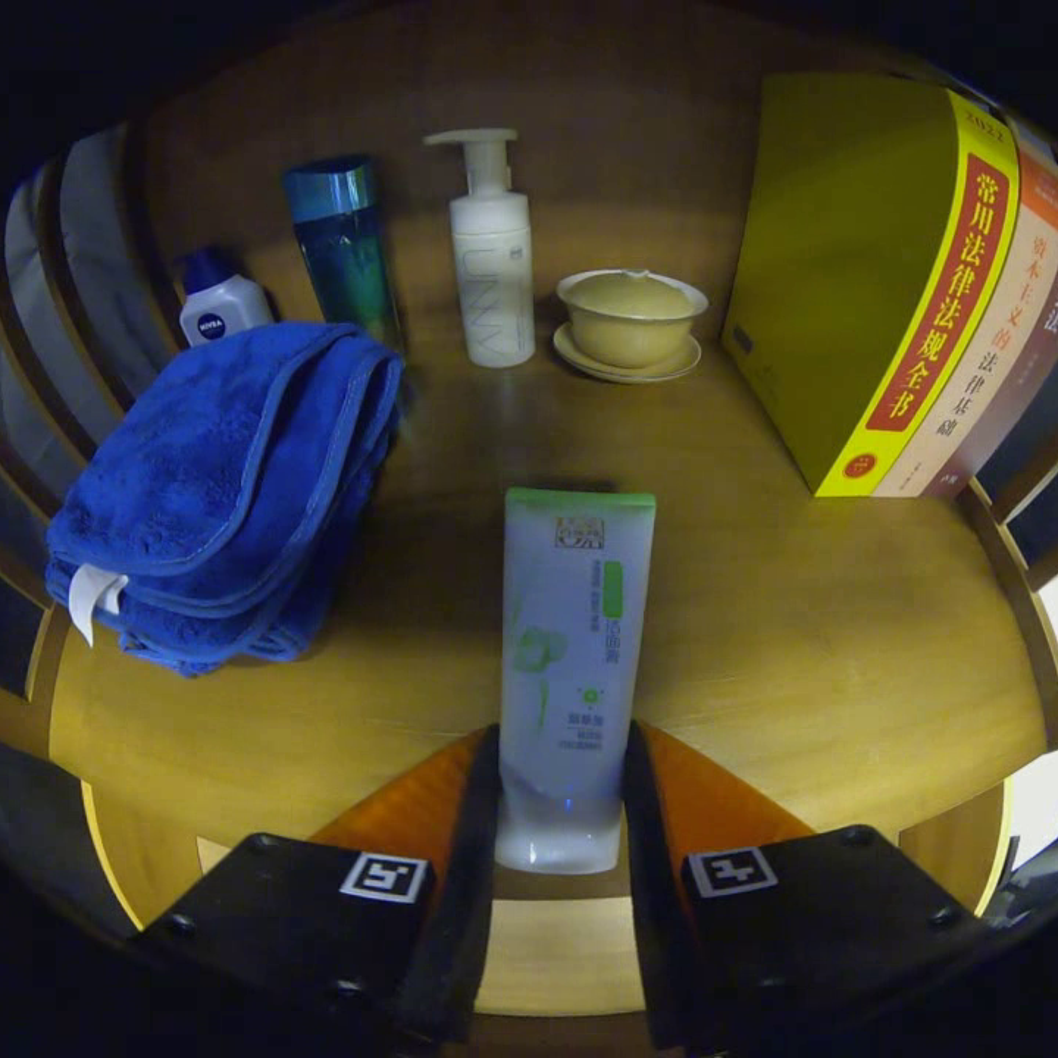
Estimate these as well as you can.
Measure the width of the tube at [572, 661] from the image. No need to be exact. 3 cm
